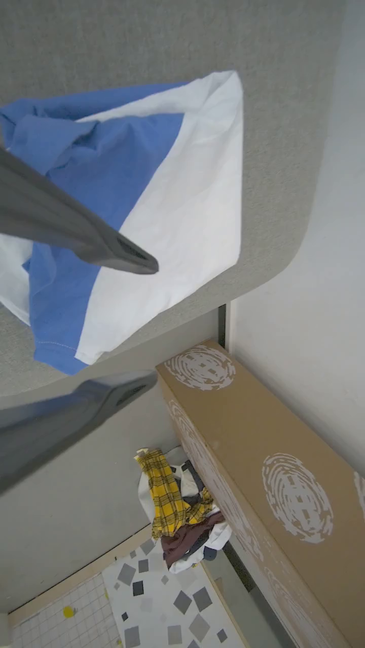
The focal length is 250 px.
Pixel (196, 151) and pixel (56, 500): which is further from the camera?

Pixel (56, 500) is deeper.

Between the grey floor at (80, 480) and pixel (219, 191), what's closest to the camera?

Pixel (219, 191) is closer to the camera.

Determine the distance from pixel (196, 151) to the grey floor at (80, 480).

Around 116.0 centimeters.

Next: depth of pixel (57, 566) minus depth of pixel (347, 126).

Pixel (57, 566) is 84.6 centimeters farther back.

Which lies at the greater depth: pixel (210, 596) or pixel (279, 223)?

Pixel (210, 596) is farther.

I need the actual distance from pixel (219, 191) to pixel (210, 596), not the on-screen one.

About 183.4 centimeters, straight-line.

